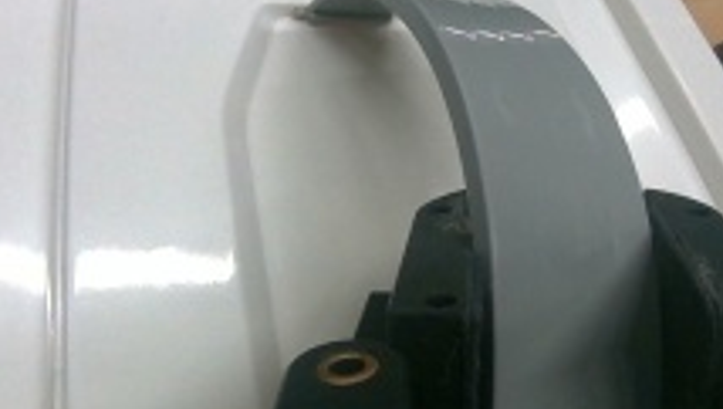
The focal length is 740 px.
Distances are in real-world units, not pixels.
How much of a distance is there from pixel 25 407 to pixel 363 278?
0.180ft

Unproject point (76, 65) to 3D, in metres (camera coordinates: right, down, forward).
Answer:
(-0.060, -0.030, 0.172)

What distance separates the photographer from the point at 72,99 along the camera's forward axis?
0.540 feet

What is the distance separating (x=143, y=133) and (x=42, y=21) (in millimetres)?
42

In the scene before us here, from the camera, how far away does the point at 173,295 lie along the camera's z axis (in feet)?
0.43

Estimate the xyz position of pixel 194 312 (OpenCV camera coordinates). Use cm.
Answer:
(-2.7, 1.8, 12.9)

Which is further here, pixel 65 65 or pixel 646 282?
pixel 65 65

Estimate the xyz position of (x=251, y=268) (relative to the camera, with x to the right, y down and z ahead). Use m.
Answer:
(-0.019, 0.012, 0.136)

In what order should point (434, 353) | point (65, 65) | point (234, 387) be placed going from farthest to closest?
point (65, 65)
point (234, 387)
point (434, 353)

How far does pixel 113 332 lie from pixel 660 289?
0.281 ft

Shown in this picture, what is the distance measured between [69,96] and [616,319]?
12.8 cm

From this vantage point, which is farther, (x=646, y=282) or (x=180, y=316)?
(x=180, y=316)

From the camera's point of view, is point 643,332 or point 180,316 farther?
point 180,316

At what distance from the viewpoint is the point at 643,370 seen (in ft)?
0.26

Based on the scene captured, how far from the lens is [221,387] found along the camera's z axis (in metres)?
0.12

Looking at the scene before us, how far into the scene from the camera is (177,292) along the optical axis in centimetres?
13.1

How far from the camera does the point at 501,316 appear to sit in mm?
76

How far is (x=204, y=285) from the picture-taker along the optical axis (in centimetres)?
13.2

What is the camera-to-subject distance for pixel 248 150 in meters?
0.16

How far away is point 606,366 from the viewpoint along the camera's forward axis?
0.256 ft

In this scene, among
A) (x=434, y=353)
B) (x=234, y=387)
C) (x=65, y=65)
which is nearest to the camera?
(x=434, y=353)
